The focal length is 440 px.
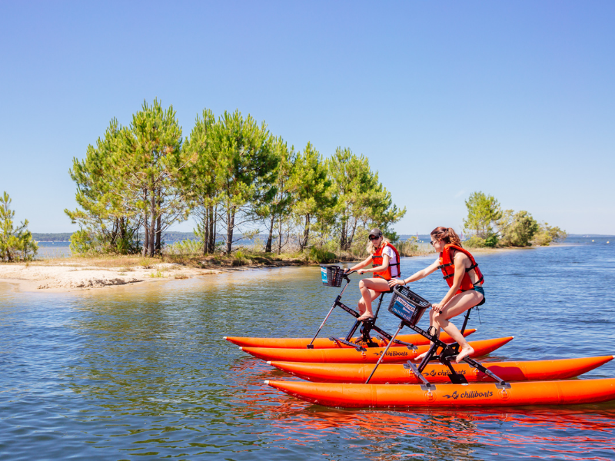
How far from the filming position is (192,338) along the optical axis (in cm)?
1062

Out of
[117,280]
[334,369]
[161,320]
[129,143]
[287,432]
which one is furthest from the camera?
[129,143]

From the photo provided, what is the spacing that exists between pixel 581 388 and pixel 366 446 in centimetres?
340

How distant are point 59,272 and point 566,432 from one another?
887 inches

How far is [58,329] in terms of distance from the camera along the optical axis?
37.0 ft

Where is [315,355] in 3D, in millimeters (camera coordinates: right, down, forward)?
(147, 2269, 8062)

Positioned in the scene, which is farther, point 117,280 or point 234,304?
point 117,280

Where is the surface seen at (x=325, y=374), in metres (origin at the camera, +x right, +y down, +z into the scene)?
(0.28, 2.25, 6.93)

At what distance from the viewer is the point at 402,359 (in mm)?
8117

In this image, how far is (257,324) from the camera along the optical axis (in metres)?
12.3

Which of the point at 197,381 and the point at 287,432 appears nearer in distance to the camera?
the point at 287,432

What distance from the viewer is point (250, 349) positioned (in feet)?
26.4

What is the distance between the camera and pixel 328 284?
822 cm

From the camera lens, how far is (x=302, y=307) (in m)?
15.3

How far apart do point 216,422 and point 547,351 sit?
736 centimetres

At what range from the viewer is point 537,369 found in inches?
276

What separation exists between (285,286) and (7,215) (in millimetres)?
18524

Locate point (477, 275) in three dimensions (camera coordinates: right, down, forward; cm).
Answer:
(241, 64, 627)

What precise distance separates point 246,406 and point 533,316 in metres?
11.0

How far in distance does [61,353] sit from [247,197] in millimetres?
22160

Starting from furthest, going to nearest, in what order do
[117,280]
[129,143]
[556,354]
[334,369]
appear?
[129,143] > [117,280] > [556,354] > [334,369]

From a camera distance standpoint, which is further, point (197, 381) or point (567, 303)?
point (567, 303)

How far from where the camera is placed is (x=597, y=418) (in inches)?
237
